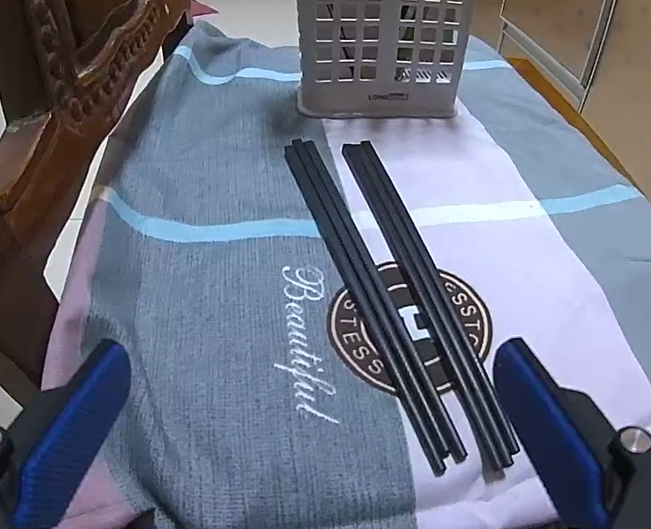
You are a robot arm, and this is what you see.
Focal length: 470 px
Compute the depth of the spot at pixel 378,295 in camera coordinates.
About 0.240m from the camera.
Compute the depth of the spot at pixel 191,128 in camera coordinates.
About 0.341m from the camera.
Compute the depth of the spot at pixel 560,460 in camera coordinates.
About 0.077m from the camera.
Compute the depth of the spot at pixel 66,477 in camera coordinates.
About 0.075m from the camera.
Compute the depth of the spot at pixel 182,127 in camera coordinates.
About 0.342m from the camera.
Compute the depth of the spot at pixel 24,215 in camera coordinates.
About 0.152m from the camera.
